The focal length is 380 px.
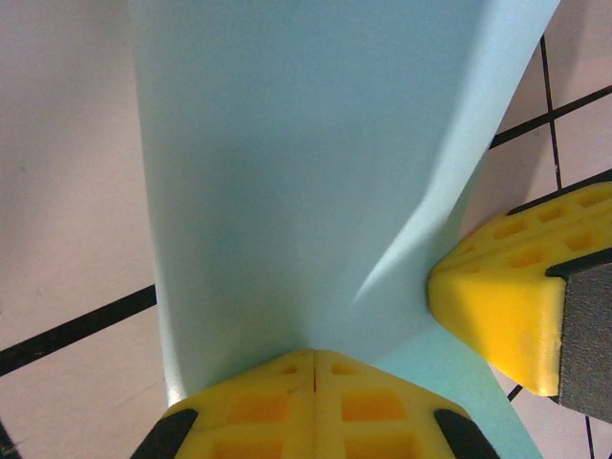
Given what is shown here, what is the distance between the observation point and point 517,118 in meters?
0.144

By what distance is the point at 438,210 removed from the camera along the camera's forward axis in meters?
0.119

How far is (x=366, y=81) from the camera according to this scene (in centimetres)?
9.9

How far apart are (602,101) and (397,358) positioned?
17.4 cm

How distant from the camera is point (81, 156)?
66 millimetres

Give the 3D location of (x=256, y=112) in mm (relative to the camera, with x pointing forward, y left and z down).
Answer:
(81, 10, -26)

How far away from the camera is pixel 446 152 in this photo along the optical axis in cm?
12.0

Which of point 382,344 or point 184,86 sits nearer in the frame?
point 184,86

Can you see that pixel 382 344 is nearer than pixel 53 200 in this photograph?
No

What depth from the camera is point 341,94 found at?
95 mm

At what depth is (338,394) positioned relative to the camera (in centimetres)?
7.0

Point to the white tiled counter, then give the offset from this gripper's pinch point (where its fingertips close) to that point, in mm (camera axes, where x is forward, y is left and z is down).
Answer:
(67,191), offset (-28, 43, -41)

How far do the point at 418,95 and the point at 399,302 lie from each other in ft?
0.201

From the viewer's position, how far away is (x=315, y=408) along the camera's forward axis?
65mm

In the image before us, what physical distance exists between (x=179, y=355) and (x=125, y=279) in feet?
0.062

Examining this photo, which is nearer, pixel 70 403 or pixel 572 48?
pixel 70 403

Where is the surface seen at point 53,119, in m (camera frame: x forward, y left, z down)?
(0.064, 0.043, -0.019)

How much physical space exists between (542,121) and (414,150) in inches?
3.22
